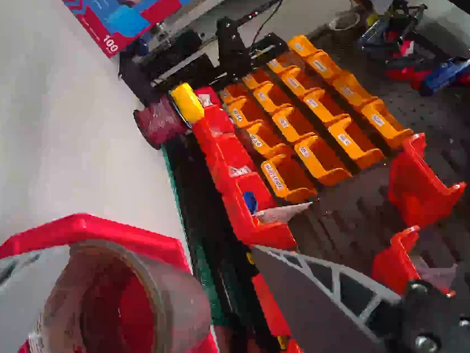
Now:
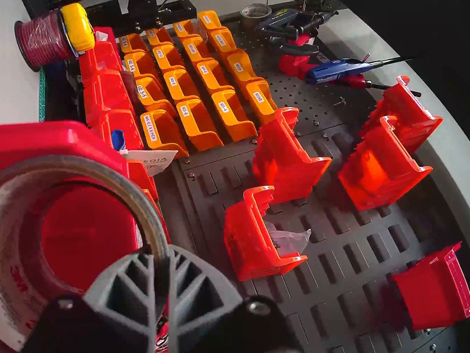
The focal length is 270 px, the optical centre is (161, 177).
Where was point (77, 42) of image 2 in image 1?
[191, 118]
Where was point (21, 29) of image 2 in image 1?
[140, 117]
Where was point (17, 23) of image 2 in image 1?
[135, 112]
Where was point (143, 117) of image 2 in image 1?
[264, 166]
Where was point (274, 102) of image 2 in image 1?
[393, 118]
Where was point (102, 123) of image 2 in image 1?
[233, 191]
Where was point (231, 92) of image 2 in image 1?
[347, 120]
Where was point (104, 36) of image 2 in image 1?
[207, 97]
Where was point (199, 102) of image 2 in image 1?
[316, 138]
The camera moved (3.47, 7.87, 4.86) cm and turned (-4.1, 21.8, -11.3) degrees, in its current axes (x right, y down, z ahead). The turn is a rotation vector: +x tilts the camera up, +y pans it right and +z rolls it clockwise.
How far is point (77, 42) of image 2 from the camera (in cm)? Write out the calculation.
Match in image 1: (191, 118)
Lens distortion: too large to triangulate
Depth ≈ 46.5 cm
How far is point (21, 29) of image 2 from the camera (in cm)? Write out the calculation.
Match in image 1: (140, 117)
Lens distortion: too large to triangulate
Depth ≈ 44.1 cm
